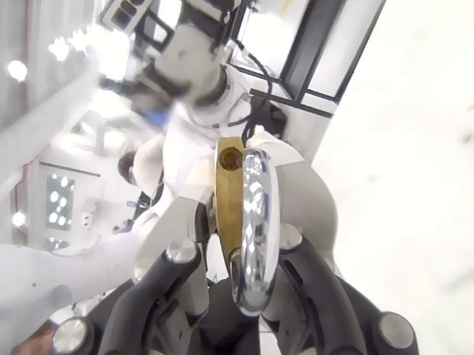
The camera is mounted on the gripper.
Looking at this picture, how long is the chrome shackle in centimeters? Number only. 4.5
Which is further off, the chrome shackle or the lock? lock
